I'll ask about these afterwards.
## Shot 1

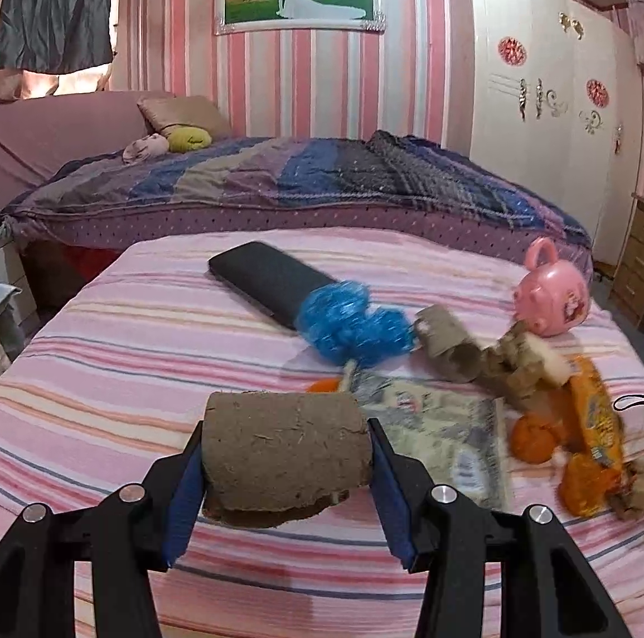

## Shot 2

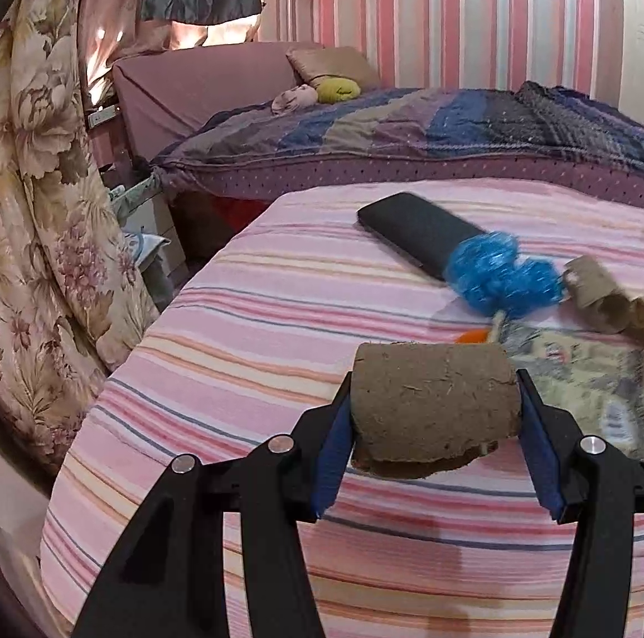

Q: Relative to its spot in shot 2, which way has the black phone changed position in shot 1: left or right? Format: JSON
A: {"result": "left"}
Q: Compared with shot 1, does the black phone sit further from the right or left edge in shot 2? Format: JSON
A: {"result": "left"}
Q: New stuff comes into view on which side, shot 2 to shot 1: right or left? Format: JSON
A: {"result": "right"}
